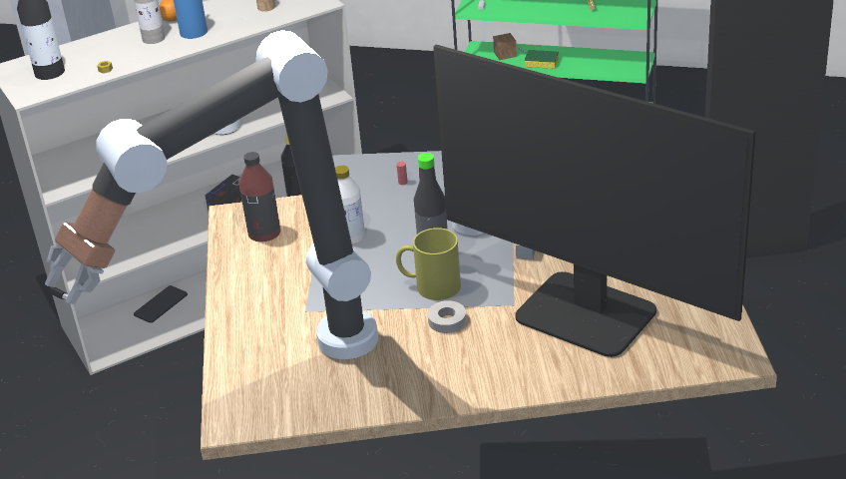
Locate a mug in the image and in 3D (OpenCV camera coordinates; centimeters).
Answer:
(434, 263), at (2.1, 4.5, 257.7)

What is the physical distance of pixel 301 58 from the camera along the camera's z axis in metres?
2.149

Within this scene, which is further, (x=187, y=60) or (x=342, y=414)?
(x=187, y=60)

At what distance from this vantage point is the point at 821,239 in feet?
13.670

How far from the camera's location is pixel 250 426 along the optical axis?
7.824 ft

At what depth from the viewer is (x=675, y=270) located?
236.7cm

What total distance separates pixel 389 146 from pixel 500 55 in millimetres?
567

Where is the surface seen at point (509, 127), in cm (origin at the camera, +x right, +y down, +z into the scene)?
(14.9, -19.4, 242.3)

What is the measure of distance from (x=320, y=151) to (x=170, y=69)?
5.622 feet

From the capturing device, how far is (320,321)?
100.21 inches

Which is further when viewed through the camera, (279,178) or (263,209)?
(279,178)

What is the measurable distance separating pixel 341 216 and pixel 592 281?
0.480 m

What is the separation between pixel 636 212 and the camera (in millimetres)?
2350

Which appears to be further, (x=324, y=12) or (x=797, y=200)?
(x=797, y=200)

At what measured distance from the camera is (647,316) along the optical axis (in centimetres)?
252.8

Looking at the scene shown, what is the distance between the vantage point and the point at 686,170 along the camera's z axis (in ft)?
7.349

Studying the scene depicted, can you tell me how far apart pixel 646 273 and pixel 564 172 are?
0.226 metres

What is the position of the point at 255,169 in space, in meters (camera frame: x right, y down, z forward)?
(-0.328, -0.138, 2.746)
